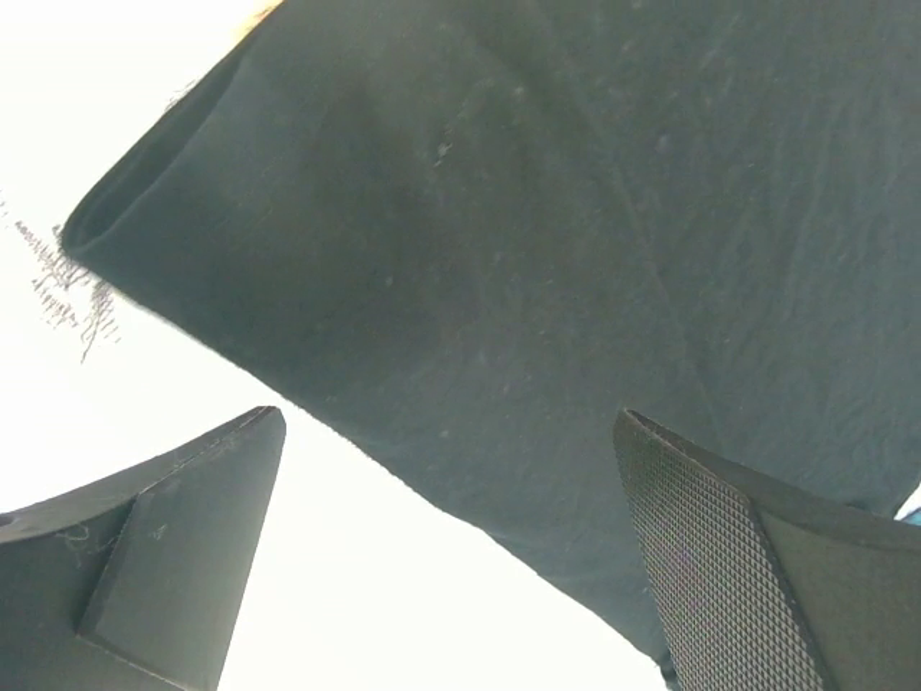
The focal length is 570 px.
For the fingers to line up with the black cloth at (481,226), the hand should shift 1.1 cm to the right.
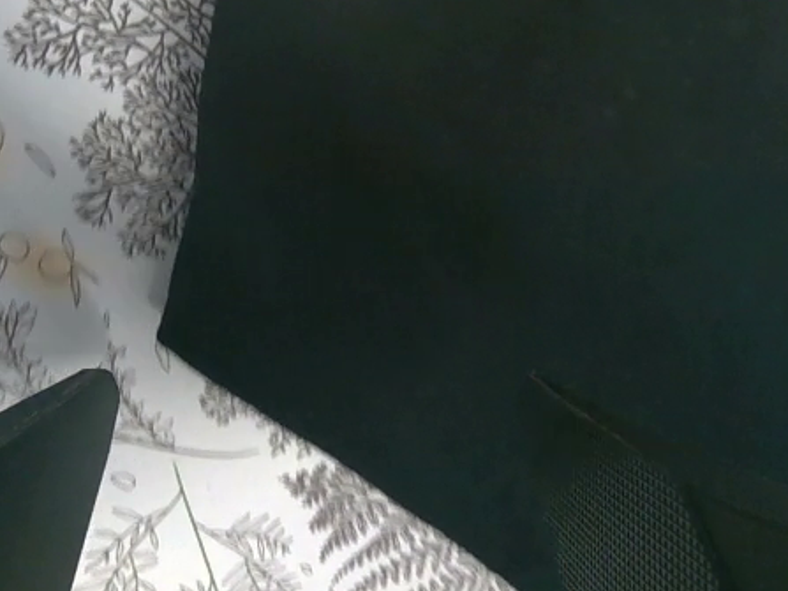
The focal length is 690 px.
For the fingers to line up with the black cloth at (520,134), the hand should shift 5.0 cm to the right.
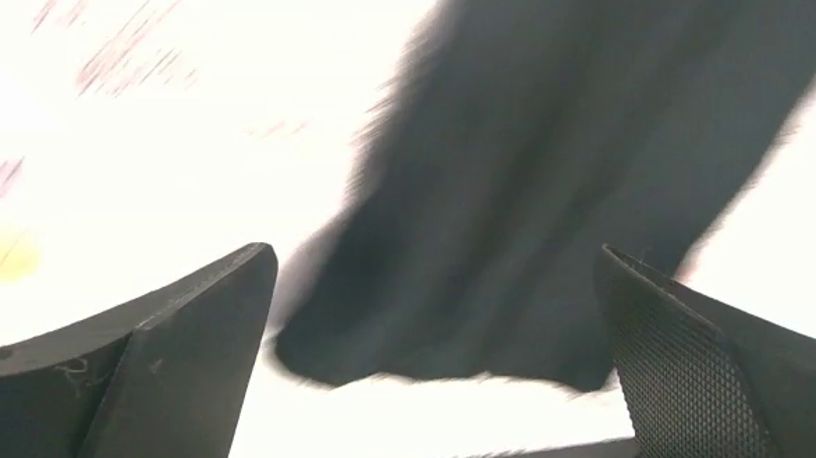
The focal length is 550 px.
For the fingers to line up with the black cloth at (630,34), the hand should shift 7.9 cm to the right.
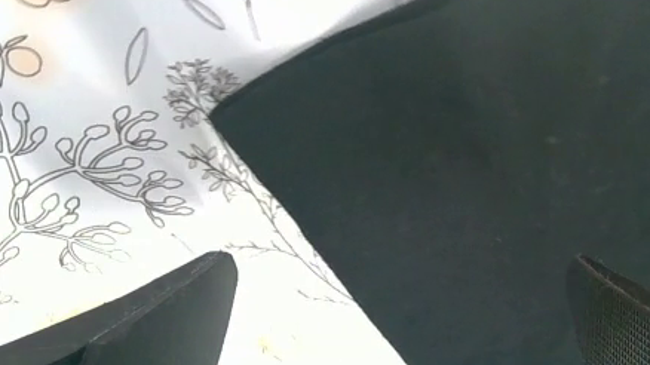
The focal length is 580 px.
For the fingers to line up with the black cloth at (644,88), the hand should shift 7.7 cm to the right.
